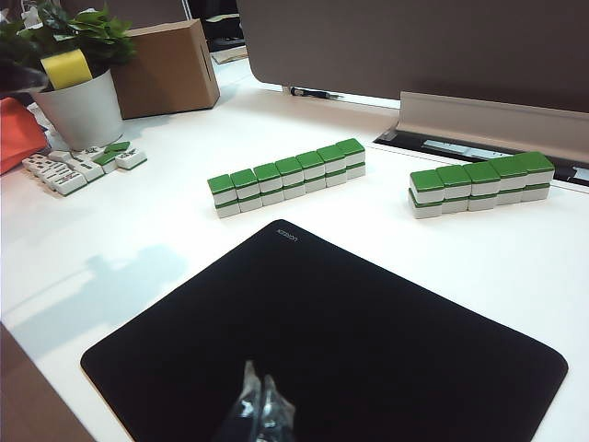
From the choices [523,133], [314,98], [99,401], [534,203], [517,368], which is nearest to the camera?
[517,368]

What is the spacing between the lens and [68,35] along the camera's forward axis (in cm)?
74.0

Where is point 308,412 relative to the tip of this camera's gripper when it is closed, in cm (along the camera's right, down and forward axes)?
(1.6, 12.0, 24.8)

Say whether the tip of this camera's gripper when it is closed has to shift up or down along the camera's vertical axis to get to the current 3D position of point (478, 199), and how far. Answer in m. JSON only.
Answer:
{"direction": "up", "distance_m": 0.063}

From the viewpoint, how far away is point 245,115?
35.77 inches

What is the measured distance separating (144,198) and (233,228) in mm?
194

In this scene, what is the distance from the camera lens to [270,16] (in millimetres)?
865

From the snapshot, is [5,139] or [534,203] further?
[5,139]

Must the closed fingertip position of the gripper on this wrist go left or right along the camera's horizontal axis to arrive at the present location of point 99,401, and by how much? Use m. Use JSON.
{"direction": "left", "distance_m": 0.175}

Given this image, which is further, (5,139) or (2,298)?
(5,139)

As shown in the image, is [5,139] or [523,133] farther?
[5,139]

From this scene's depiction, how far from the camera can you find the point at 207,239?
22.21 inches

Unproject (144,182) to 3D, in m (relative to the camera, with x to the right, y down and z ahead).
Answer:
(-0.267, -0.064, 0.723)

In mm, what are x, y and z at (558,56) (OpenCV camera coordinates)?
(359, -227, 583)

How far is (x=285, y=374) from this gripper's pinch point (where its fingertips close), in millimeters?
297

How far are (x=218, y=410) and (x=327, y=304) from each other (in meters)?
0.14

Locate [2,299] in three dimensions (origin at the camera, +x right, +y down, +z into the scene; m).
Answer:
(-0.373, 0.100, 0.525)

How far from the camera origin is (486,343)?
1.225 ft

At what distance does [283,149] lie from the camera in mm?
748

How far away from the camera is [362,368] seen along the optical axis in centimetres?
36.9

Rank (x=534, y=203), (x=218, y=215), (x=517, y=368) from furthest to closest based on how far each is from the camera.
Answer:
(x=218, y=215)
(x=534, y=203)
(x=517, y=368)

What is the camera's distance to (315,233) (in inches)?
21.35

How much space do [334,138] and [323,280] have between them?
0.36 meters

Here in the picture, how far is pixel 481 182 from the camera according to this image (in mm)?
508

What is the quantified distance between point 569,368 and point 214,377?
0.994 feet

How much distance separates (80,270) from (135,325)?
0.508 ft

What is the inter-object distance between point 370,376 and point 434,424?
0.06 m
